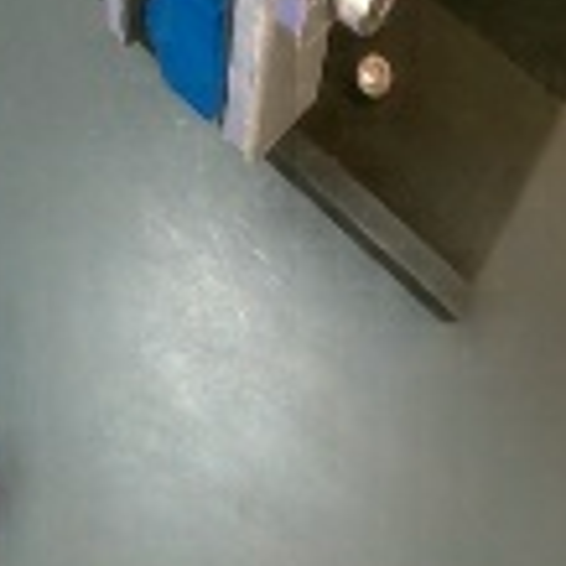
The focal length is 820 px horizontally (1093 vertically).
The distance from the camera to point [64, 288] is 0.26 metres.
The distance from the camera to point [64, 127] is 0.27 metres.
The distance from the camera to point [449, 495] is 0.25 metres.
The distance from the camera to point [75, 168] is 0.27 metres.
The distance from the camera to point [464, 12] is 0.25 metres.
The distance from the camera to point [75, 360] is 0.26 metres.
